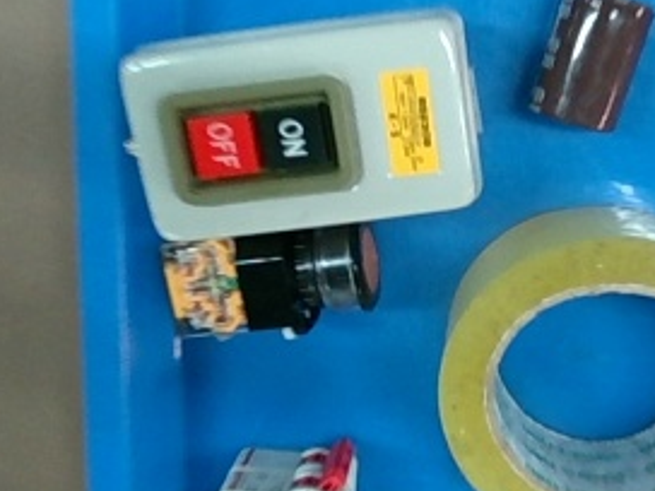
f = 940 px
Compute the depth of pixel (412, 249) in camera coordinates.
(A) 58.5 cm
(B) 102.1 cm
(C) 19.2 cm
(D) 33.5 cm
D
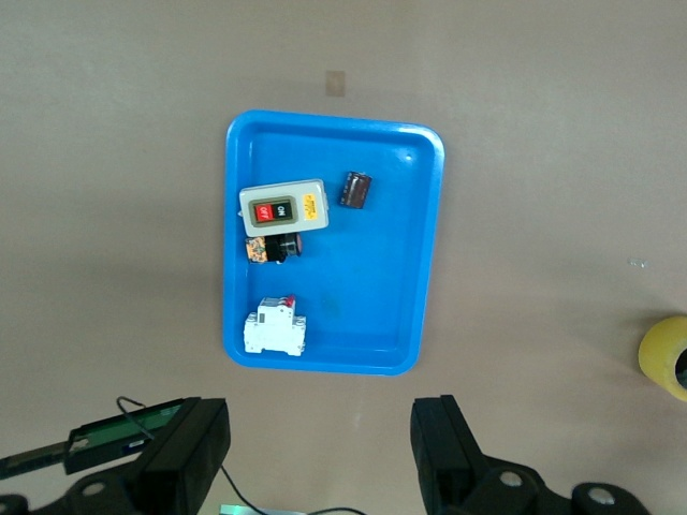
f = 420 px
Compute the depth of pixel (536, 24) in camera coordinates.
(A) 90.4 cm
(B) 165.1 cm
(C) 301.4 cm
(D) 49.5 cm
D
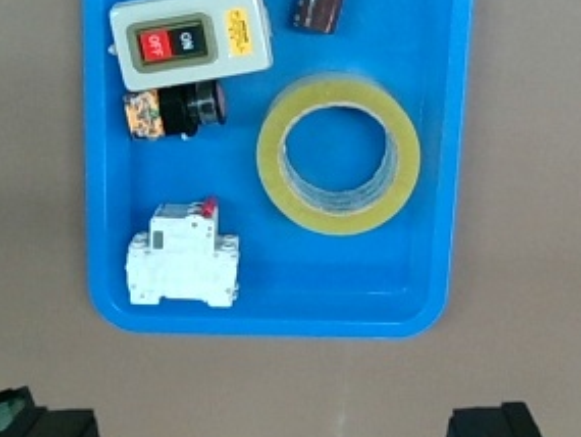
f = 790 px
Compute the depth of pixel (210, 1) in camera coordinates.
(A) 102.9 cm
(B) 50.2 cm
B
